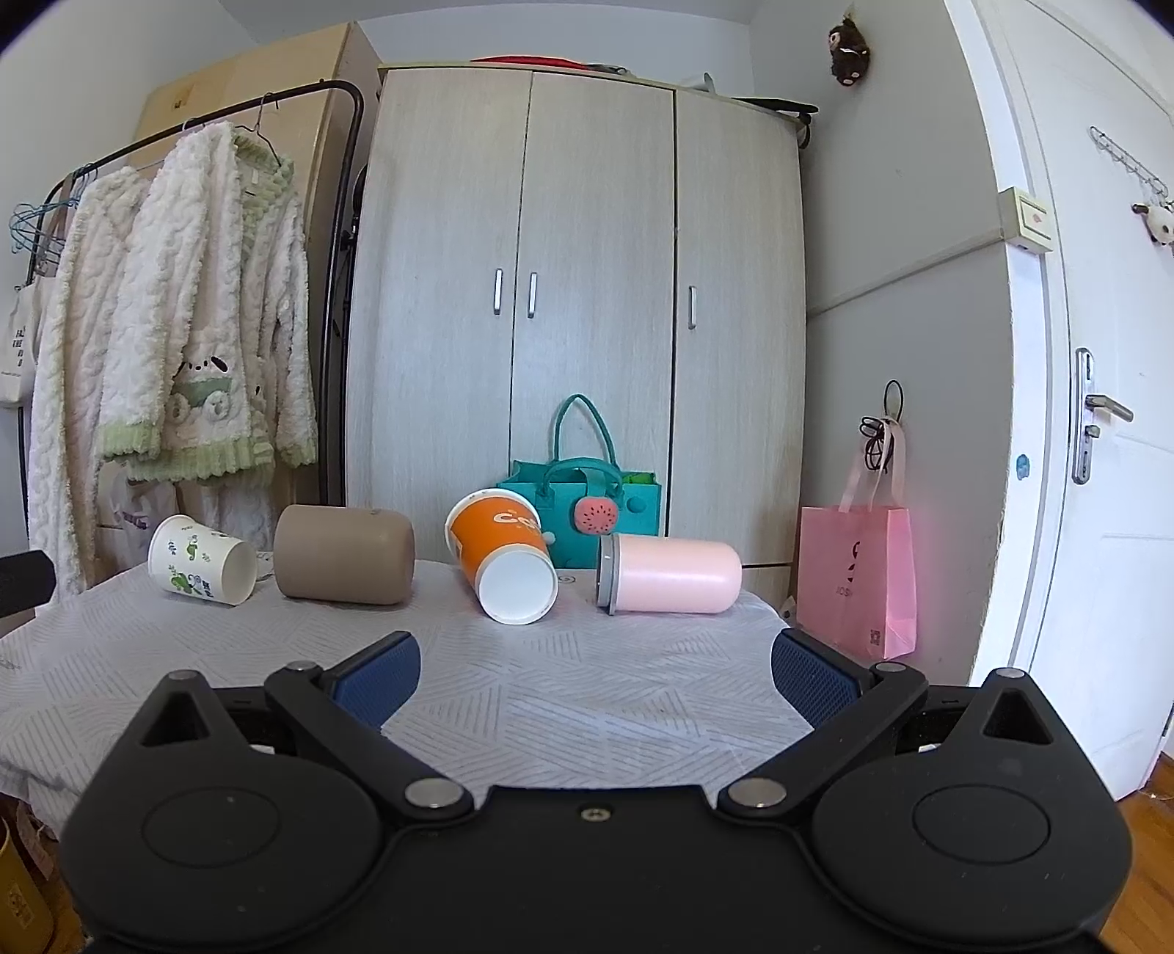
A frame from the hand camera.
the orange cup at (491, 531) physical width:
6.6 cm
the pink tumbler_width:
5.8 cm
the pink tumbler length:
11.5 cm
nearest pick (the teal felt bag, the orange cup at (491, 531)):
The orange cup
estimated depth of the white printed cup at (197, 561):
34.0 cm
